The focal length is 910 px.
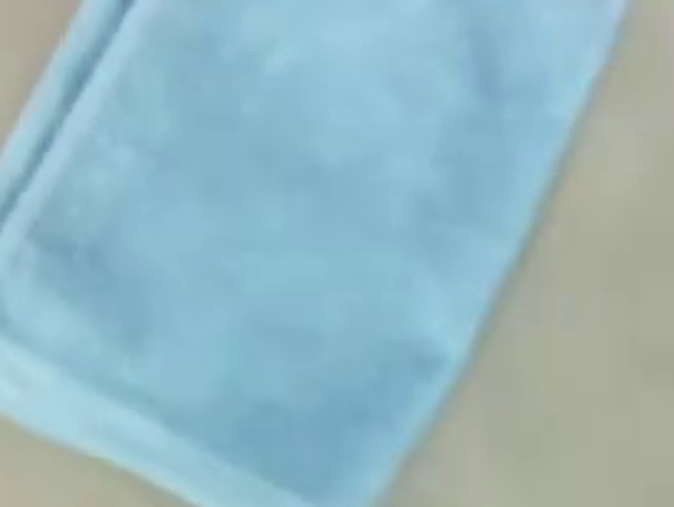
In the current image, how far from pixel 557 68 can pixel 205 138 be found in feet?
0.435

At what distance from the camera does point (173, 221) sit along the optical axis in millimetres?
304

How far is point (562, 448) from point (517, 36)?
0.158m

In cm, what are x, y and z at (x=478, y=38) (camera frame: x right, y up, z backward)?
(5.2, 7.8, -32.2)

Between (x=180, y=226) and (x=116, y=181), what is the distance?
0.027 m

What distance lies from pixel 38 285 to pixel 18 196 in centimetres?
3.1

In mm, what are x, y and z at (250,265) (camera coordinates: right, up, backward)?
(-29, -4, -311)

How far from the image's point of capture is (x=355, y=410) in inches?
12.76

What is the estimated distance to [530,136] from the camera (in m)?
0.330

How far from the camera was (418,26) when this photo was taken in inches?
12.48

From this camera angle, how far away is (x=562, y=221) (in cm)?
33.7

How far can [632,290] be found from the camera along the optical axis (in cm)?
34.6

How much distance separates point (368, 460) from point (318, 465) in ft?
0.062

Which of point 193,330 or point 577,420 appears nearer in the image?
point 193,330

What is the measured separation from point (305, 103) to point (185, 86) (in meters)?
0.041

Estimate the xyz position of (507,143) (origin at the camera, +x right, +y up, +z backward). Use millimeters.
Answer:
(63, 41, -328)

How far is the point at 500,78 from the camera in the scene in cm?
32.5

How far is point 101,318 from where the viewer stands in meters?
0.301

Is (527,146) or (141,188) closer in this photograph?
(141,188)

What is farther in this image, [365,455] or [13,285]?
[365,455]

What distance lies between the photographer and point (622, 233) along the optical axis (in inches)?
13.52
